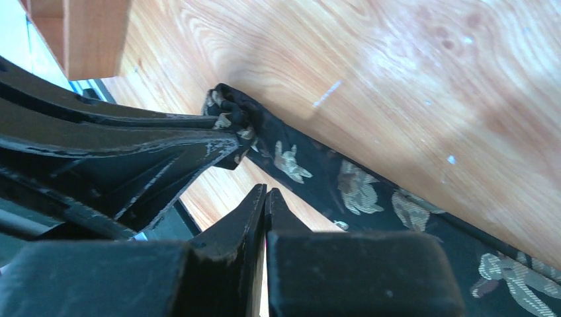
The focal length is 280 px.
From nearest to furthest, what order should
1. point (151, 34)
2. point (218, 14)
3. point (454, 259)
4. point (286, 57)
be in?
point (454, 259) < point (286, 57) < point (218, 14) < point (151, 34)

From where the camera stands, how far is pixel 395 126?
0.14 m

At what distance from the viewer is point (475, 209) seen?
0.425ft

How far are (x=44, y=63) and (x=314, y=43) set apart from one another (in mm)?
522

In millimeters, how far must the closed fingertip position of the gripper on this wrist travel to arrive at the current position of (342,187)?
42

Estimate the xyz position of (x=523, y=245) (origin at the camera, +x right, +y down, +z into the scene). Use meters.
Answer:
(0.107, 0.038, 0.122)

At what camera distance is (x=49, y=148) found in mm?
100

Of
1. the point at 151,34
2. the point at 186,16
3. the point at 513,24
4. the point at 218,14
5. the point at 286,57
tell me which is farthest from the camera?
the point at 151,34

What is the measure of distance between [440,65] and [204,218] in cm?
24.7

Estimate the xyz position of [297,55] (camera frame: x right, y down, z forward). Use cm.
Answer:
(1.2, -5.9, 16.5)

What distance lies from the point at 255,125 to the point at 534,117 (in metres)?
0.14

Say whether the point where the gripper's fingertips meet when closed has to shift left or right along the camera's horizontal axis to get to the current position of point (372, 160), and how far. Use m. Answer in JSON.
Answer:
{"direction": "right", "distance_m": 0.058}

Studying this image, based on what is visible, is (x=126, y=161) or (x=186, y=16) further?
(x=186, y=16)

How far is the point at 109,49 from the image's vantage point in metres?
0.29

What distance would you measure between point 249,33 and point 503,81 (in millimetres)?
139

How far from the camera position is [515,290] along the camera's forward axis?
11.8 centimetres

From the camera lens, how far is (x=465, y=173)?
5.04 inches

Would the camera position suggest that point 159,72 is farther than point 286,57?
Yes

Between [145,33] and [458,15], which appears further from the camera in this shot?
[145,33]

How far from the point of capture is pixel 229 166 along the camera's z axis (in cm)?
19.5

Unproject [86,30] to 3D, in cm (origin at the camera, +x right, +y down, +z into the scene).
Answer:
(-17.4, -11.6, 25.7)

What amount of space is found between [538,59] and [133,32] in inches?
11.83

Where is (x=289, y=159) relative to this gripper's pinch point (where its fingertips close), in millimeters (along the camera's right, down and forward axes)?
(13, -16, 28)

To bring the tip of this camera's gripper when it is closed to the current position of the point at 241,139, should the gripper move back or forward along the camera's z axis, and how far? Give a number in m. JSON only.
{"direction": "forward", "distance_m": 0.032}

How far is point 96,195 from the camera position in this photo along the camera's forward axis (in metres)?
0.13

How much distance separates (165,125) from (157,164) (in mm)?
22

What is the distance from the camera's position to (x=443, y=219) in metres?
0.13
